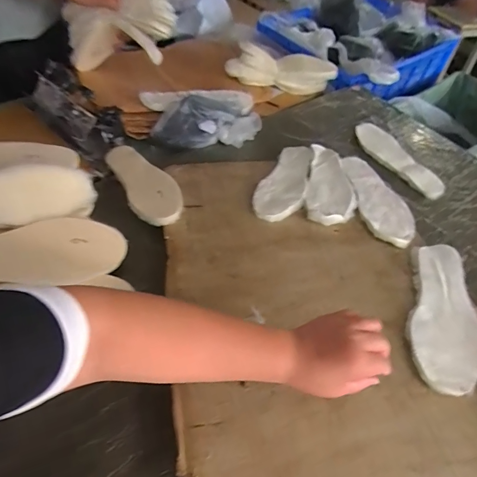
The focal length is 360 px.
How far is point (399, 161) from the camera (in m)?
0.89
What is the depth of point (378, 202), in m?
0.75
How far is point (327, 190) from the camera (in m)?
0.77
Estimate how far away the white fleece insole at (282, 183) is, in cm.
79.2
